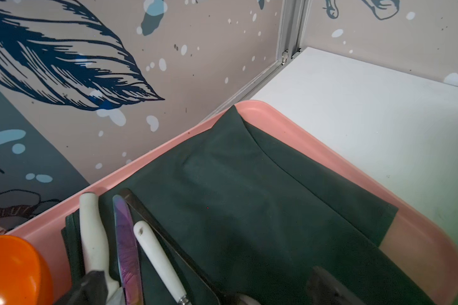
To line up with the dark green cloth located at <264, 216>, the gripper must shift right.
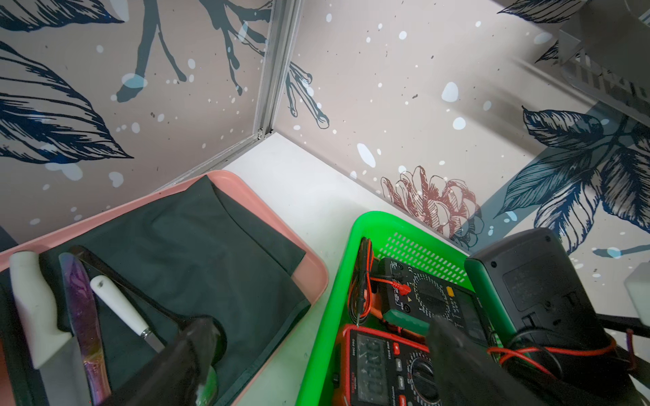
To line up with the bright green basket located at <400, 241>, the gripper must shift right.
